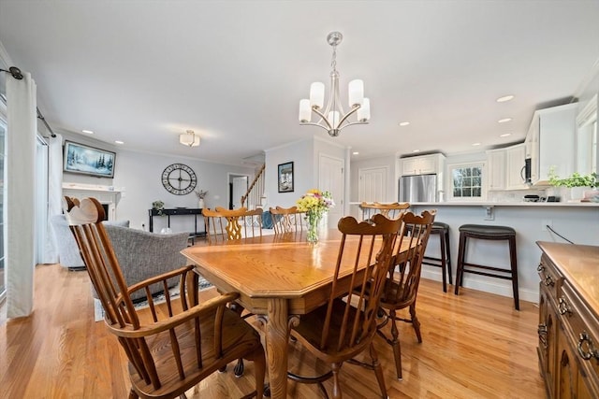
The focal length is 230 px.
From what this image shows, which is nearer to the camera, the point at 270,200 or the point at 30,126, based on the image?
the point at 30,126

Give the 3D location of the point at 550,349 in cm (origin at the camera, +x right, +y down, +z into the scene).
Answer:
(122, 73, 112)

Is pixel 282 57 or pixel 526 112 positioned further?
pixel 526 112

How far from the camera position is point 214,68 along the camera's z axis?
7.20ft

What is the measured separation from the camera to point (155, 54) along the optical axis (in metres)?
1.98

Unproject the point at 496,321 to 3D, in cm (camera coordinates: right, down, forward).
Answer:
(171, 106, 199)

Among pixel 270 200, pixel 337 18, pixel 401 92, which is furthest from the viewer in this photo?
pixel 270 200

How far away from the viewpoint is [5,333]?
180 centimetres

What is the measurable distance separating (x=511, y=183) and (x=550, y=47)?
3.84 m

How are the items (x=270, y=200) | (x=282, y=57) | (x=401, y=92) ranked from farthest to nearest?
(x=270, y=200)
(x=401, y=92)
(x=282, y=57)

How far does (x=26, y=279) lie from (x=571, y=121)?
593 cm

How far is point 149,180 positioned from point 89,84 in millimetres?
3718

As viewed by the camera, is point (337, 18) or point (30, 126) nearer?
point (337, 18)

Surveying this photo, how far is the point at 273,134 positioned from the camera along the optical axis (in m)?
4.21

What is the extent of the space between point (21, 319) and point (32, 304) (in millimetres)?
146

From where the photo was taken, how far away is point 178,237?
8.25 ft

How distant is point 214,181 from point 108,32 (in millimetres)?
5406

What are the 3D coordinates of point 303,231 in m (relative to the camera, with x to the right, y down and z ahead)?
(0.05, 0.35, 2.53)

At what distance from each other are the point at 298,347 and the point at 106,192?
5.54 meters

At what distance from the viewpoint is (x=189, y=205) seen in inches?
256

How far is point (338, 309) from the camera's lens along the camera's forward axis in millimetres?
1297

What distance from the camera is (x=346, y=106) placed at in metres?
3.02

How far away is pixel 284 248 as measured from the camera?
5.20 ft
